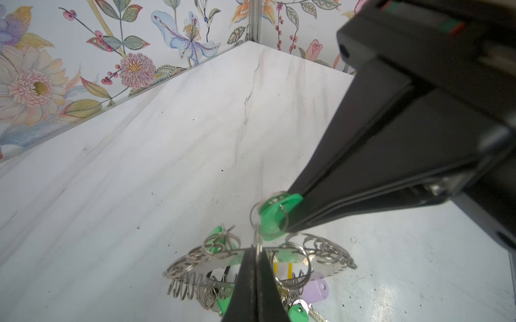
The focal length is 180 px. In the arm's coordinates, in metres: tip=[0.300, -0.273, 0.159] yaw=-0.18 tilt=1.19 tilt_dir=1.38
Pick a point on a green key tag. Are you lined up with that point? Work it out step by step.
Green key tag: at (271, 212)
Going straight down, the gripper lands at: (251, 297)
Gap right in the picture ~ 0.008 m
Gap up in the picture ~ 0.012 m
Picture right, in the arm's axes = (cos(yaw), sin(yaw)) = (cos(-0.18), sin(-0.18)) = (0.984, -0.179)
Picture up, in the arm's axes = (-sin(yaw), cos(yaw)) = (0.179, 0.984)
Move = gap right * picture right + gap up * picture up = 0.008 * (0.984, -0.179) + 0.012 * (0.179, 0.984) = (0.010, 0.010) m
New position = tip + move = (0.300, -0.273) + (0.010, 0.010) = (0.310, -0.263) m
Length of the move = sqrt(0.010**2 + 0.010**2) = 0.014 m
Lined up (within 0.02 m)? 0.014 < 0.02, so yes
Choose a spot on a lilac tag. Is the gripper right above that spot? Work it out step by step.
Lilac tag: at (316, 292)
Going straight down, the gripper lands at: (251, 297)
Gap right in the picture ~ 0.074 m
Gap up in the picture ~ 0.002 m
Picture right, in the arm's axes = (cos(yaw), sin(yaw)) = (cos(-0.18), sin(-0.18)) = (0.984, -0.179)
Picture up, in the arm's axes = (-sin(yaw), cos(yaw)) = (0.179, 0.984)
Move = gap right * picture right + gap up * picture up = 0.074 * (0.984, -0.179) + 0.002 * (0.179, 0.984) = (0.073, -0.011) m
New position = tip + move = (0.300, -0.273) + (0.073, -0.011) = (0.373, -0.284) m
Length of the move = sqrt(0.073**2 + (-0.011)**2) = 0.074 m
Lined up (within 0.02 m)? 0.074 >= 0.02, so no
